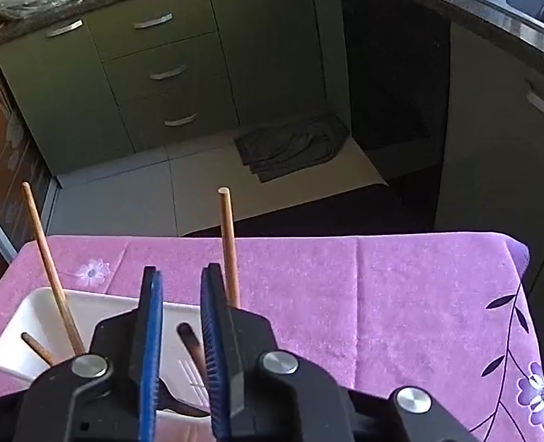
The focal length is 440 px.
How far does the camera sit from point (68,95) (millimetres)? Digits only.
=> 1537
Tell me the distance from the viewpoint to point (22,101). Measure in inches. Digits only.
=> 58.8
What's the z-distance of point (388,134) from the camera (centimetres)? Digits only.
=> 134.7
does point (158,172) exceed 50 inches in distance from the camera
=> Yes.
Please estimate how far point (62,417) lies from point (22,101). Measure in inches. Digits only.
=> 70.6
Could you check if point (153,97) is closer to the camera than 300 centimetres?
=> Yes.
